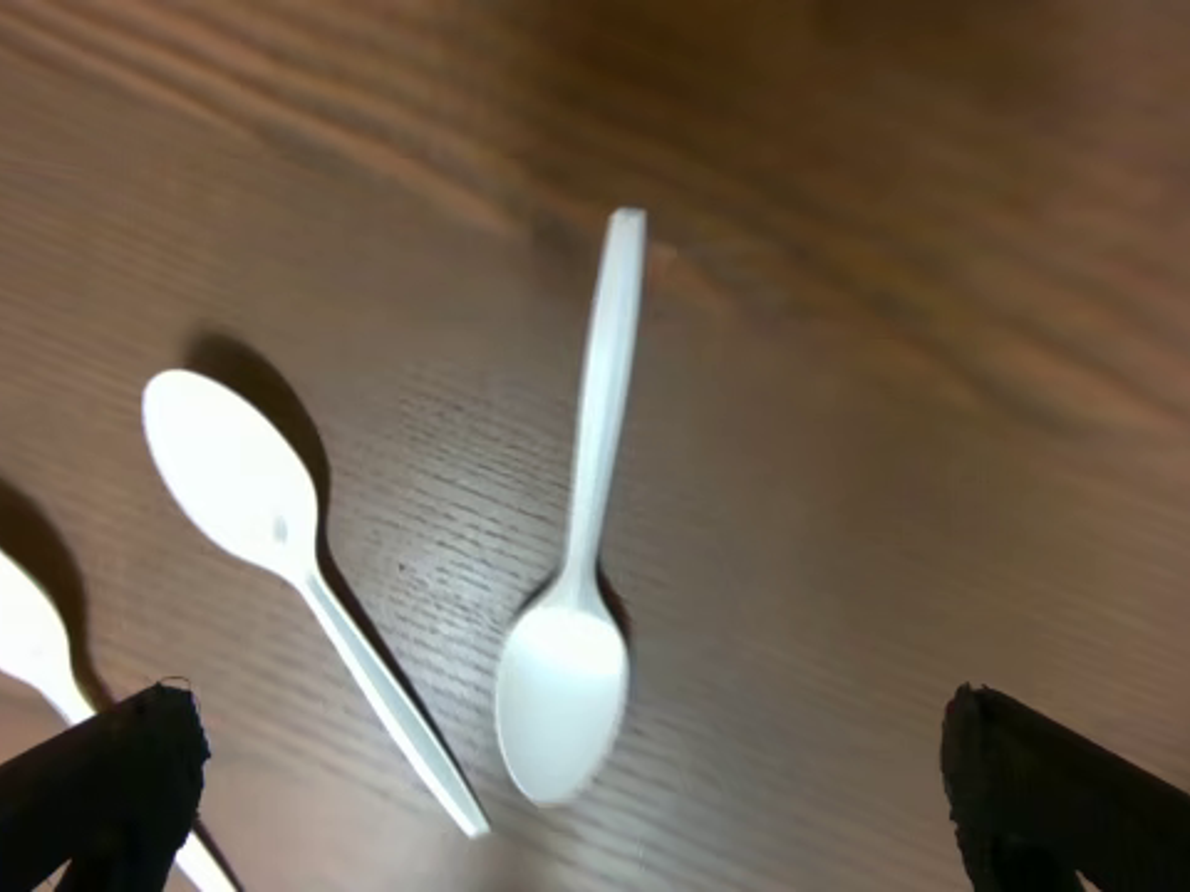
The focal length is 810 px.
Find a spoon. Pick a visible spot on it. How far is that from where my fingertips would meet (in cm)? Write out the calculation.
Where the fingertips would meet: pixel (556, 731), depth ≈ 9.5 cm
Spoon: pixel (566, 660), depth ≈ 23.2 cm
Forward = object depth - fingertip depth = 23.2 - 9.5 = 13.7 cm
Right of the fingertips ≈ 0.1 cm
Down from the fingertips ≈ 2.8 cm
Straight-line distance = sqrt(forward^2 + right^2 + down^2) = sqrt(13.7^2 + 0.1^2 + 2.8^2) = 14.0 cm
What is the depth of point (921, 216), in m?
0.208
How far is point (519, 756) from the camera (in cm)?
24.0
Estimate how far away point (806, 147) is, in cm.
20.7
